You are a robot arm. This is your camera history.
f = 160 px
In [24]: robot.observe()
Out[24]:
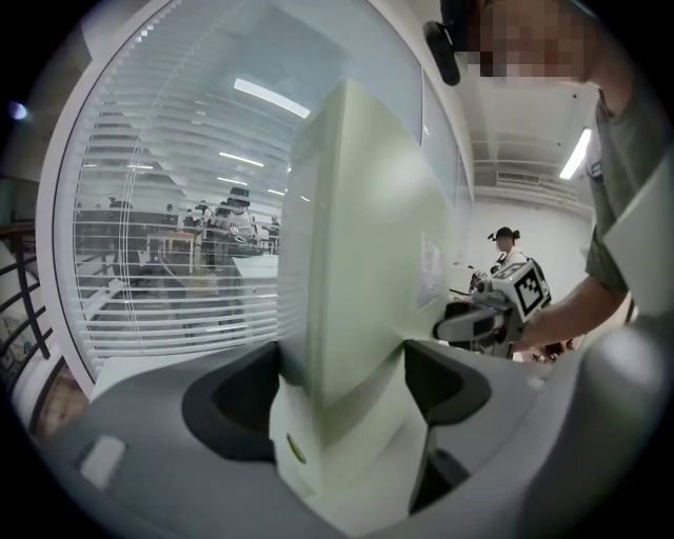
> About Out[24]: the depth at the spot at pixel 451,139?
35.1 inches
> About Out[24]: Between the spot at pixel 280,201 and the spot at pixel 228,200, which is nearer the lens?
The spot at pixel 228,200
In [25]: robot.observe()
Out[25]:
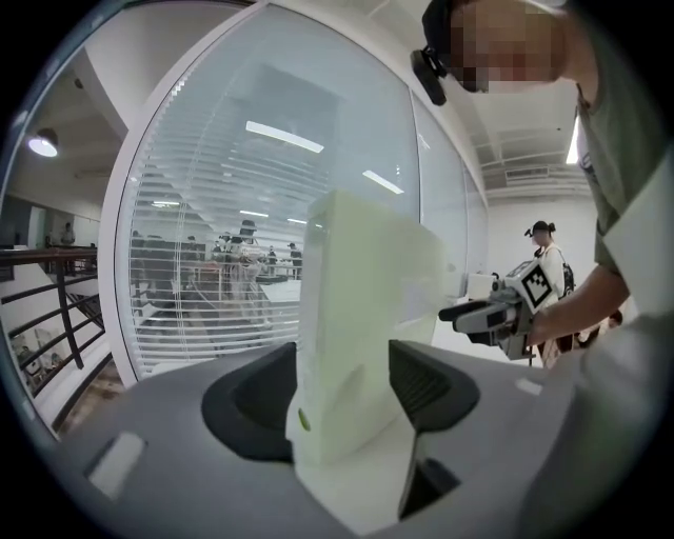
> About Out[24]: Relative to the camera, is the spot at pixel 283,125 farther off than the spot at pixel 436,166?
No
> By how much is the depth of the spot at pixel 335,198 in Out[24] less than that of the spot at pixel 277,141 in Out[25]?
11.2 inches
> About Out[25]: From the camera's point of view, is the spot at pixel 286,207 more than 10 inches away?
Yes
